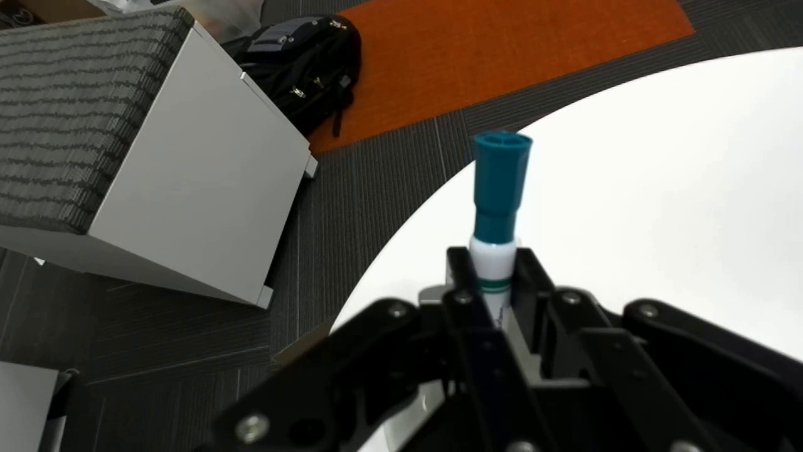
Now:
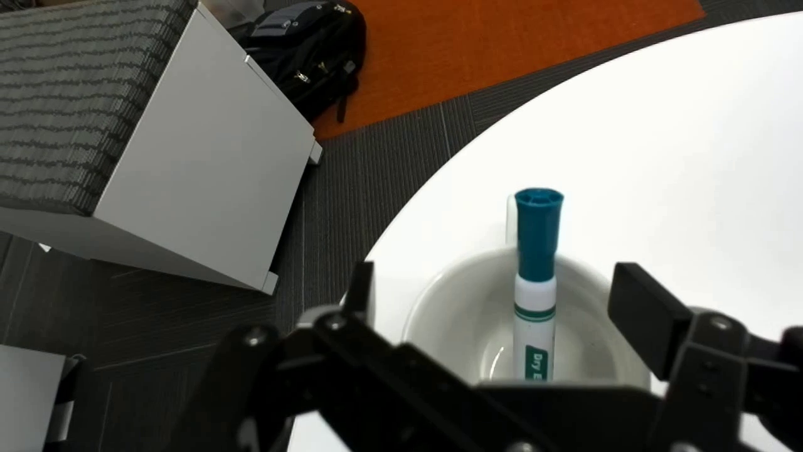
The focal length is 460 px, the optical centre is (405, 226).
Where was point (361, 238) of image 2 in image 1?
[356, 252]
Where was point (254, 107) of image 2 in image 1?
[249, 123]
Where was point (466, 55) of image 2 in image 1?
[460, 70]
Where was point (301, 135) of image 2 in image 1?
[296, 150]
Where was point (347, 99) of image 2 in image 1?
[342, 113]
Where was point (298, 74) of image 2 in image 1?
[294, 89]
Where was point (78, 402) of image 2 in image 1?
[70, 417]
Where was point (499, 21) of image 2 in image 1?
[493, 36]
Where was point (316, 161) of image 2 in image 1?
[311, 174]
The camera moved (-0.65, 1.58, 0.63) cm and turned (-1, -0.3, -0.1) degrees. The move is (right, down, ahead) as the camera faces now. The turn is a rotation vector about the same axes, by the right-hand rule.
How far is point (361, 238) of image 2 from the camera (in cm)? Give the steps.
Match in image 1: (356, 252)
Lens distortion: small
Without the rotation = (356, 252) rotated by (1, 0.3, 0.1) degrees = (358, 244)
Shift in y = 244 - 238 = 6 px, too small to triangulate
Estimated depth: about 115.0 cm
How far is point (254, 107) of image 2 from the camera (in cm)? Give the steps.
Match in image 1: (249, 123)
Lens distortion: small
Without the rotation = (249, 123) rotated by (1, 0.3, 0.1) degrees = (251, 114)
Shift in y = 114 - 107 = 7 px, too small to triangulate
Estimated depth: about 104.1 cm
